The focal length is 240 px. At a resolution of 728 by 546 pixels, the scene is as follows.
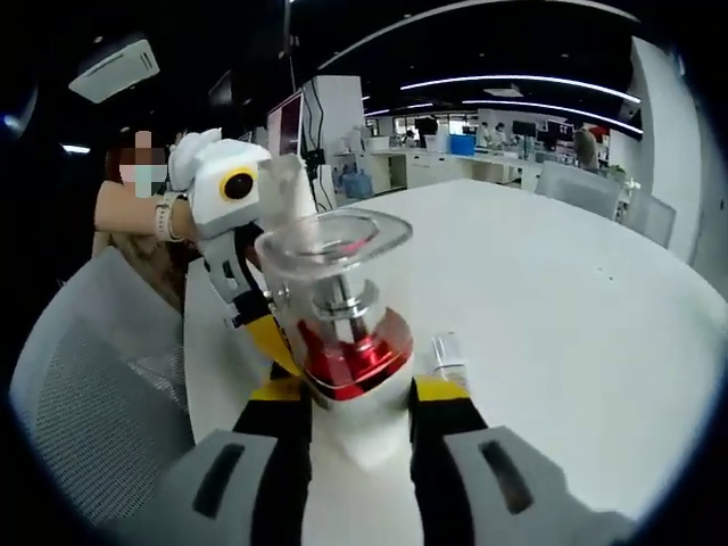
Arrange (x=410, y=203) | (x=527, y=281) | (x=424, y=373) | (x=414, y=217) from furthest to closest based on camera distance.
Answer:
(x=410, y=203)
(x=414, y=217)
(x=527, y=281)
(x=424, y=373)

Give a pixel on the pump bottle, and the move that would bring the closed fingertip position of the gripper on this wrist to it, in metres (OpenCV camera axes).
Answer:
[347,330], offset (-0.016, -0.038, -0.059)

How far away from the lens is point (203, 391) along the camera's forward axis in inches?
7.42

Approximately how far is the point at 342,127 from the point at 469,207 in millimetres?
3956

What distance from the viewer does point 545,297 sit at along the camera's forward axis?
0.844ft

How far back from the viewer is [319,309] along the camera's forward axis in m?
0.07

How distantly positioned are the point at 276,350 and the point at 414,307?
182 mm

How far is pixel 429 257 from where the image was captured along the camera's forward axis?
384 mm

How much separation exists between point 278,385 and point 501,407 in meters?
0.17

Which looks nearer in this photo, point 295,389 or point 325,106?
point 295,389

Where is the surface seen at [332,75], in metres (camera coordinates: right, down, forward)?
(-0.545, -3.650, 3.307)

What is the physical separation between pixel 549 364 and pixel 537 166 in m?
2.53

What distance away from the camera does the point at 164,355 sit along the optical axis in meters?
0.23

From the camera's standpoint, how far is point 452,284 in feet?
1.02

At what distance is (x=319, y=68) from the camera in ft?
10.14

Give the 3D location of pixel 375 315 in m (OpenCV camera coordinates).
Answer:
(0.004, 0.013, 0.072)

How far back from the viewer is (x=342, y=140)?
12.339ft

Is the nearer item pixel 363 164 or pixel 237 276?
pixel 237 276
